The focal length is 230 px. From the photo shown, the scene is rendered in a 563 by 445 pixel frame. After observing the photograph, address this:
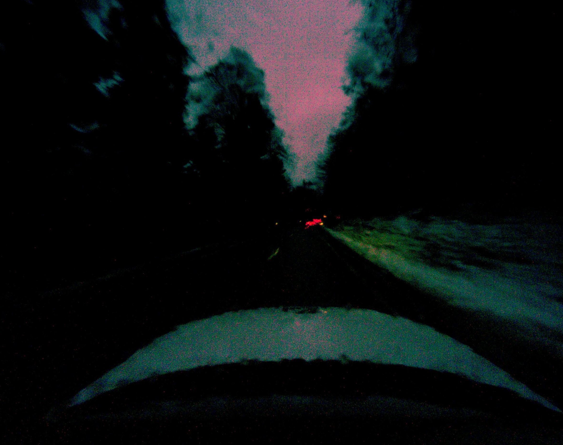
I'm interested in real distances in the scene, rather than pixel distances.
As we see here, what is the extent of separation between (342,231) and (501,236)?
15769 mm

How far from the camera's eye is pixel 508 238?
16.7 feet

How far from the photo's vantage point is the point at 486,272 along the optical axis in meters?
4.72

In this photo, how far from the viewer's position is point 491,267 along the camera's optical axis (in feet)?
15.7

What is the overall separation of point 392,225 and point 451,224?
3922 millimetres

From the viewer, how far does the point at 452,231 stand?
7.16m

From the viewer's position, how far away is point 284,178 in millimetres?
46262

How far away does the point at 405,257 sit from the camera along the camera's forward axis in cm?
785

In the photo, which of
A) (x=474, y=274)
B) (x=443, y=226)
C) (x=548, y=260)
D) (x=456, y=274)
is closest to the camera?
(x=548, y=260)

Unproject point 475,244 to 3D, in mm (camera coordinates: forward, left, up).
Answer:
(5766, -5258, -580)

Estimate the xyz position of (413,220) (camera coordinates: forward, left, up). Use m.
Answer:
(10.12, -6.20, 0.09)

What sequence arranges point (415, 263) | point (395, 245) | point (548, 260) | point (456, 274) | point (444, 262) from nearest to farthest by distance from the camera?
point (548, 260)
point (456, 274)
point (444, 262)
point (415, 263)
point (395, 245)

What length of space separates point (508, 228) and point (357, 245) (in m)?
7.14

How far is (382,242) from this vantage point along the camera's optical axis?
10685 millimetres

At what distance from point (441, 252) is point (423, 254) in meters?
0.71

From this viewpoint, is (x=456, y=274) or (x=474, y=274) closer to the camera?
(x=474, y=274)

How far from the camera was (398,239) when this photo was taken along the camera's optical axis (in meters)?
9.77

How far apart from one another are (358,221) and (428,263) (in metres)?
12.0

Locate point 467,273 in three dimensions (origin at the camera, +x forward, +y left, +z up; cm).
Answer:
(500, -436, -116)

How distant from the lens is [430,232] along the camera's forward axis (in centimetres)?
789

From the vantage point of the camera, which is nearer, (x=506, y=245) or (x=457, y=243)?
(x=506, y=245)

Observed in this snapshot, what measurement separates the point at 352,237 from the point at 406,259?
8.62 m
